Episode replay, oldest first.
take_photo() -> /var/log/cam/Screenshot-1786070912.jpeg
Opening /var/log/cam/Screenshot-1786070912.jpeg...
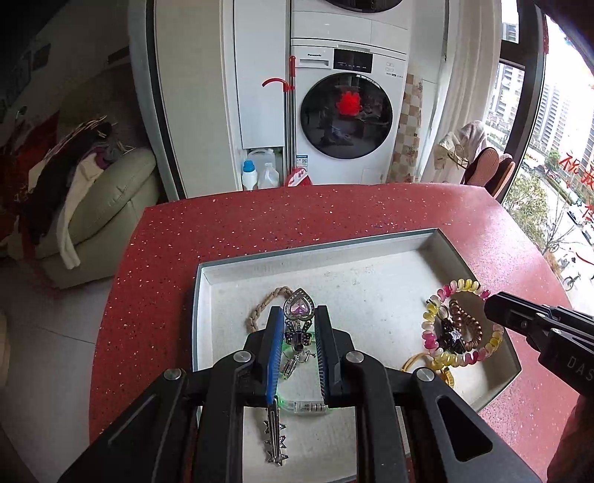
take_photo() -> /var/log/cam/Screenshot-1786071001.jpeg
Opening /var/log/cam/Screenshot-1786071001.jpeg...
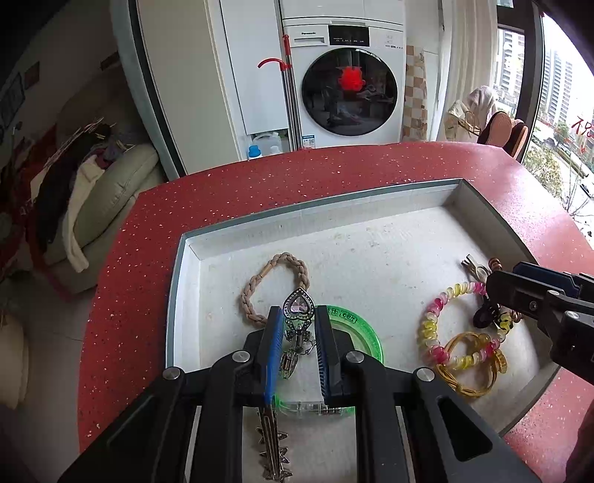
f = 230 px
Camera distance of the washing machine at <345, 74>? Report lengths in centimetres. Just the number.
82
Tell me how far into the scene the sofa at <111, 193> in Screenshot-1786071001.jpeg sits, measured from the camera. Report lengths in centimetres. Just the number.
53
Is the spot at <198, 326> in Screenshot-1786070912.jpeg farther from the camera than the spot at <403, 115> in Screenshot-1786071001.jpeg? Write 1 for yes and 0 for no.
0
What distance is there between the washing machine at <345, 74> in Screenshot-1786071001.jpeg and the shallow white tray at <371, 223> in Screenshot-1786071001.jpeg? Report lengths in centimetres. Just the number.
103
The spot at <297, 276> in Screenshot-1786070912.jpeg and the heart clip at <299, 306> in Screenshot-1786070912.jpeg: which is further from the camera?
spot at <297, 276> in Screenshot-1786070912.jpeg
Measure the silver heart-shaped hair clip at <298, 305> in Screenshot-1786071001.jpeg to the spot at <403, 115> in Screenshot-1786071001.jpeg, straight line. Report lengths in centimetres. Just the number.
136
